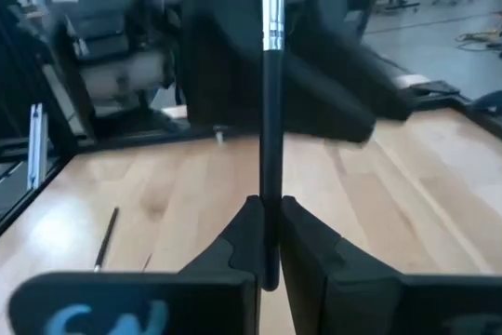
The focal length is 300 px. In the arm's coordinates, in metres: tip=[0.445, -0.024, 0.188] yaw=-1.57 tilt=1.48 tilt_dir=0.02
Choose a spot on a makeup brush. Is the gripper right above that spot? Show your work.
Makeup brush: pixel (270, 112)
Where the gripper would land: (270, 215)
Offset right in the picture ≈ 0.004 m
Offset up in the picture ≈ 0.012 m
Picture right, in the arm's axes = (cos(yaw), sin(yaw)) = (cos(-1.57), sin(-1.57)) = (0.001, -1.000)
Picture up, in the arm's axes = (-sin(yaw), cos(yaw)) = (1.000, 0.001)
Move = offset right × picture right + offset up × picture up = 0.004 × (0.001, -1.000) + 0.012 × (1.000, 0.001) = (0.012, -0.004) m
New position = tip + move = (0.445, -0.024) + (0.012, -0.004) = (0.457, -0.028) m
Length of the move = √(0.012² + (-0.004)²) = 0.013 m
Lined up (within 0.02 m)? 0.013 < 0.02, so yes
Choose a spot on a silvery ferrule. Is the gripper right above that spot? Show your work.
Silvery ferrule: pixel (270, 33)
Where the gripper would land: (270, 215)
Offset right in the picture ≈ 0.007 m
Offset up in the picture ≈ 0.022 m
Picture right, in the arm's axes = (cos(yaw), sin(yaw)) = (cos(-1.57), sin(-1.57)) = (0.001, -1.000)
Picture up, in the arm's axes = (-sin(yaw), cos(yaw)) = (1.000, 0.001)
Move = offset right × picture right + offset up × picture up = 0.007 × (0.001, -1.000) + 0.022 × (1.000, 0.001) = (0.022, -0.007) m
New position = tip + move = (0.445, -0.024) + (0.022, -0.007) = (0.467, -0.031) m
Length of the move = √(0.022² + (-0.007)²) = 0.023 m
Lined up (within 0.02 m)? 0.023 ≥ 0.02, so no
